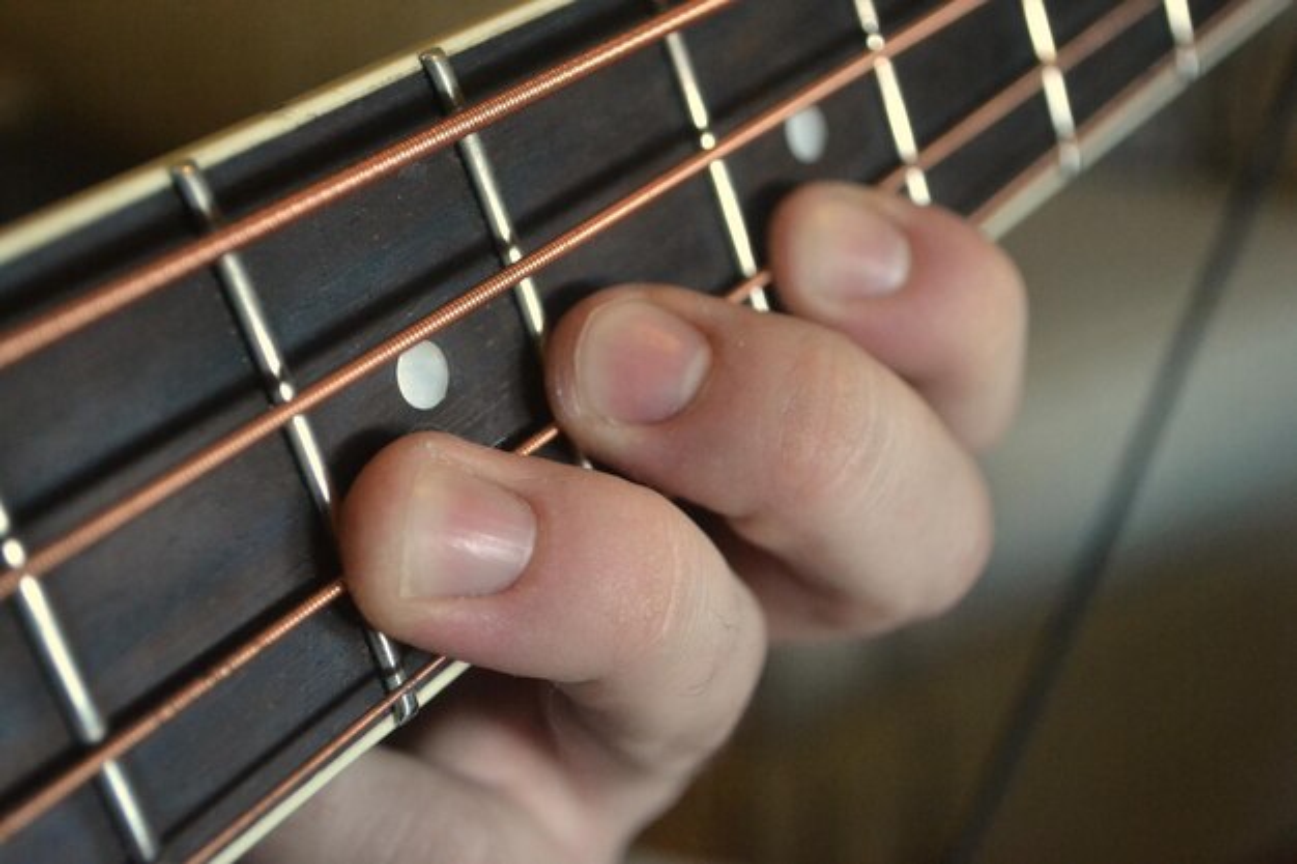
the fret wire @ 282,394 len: 4.9cm.
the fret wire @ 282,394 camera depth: 17.3cm.
